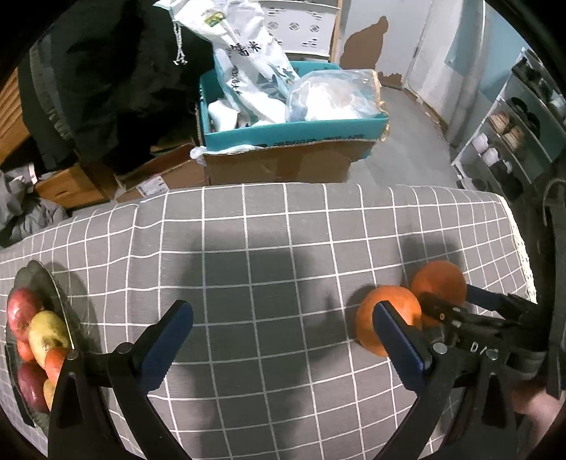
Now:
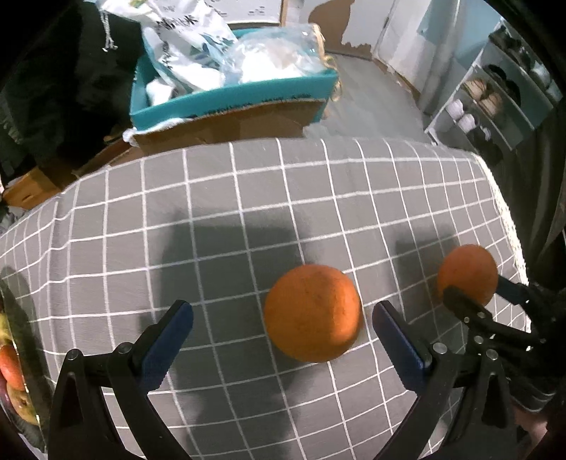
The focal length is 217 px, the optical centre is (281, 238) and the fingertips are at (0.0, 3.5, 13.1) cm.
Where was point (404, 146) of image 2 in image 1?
[445, 192]
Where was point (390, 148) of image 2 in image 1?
[435, 194]
